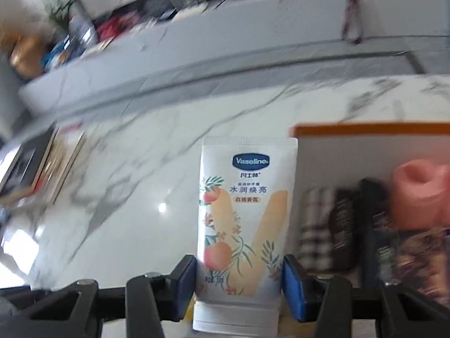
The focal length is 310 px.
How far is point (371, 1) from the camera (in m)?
1.29
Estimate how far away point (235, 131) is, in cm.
51.1
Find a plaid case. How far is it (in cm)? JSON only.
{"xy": [317, 233], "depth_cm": 31.7}
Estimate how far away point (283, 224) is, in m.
0.12
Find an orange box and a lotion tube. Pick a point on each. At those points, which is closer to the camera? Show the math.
Orange box: pixel (430, 129), depth ≈ 25.4 cm
Lotion tube: pixel (245, 225), depth ≈ 12.5 cm
Depths: 12.5 < 25.4
Closer: lotion tube
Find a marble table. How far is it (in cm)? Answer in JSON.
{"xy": [146, 175], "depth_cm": 50.3}
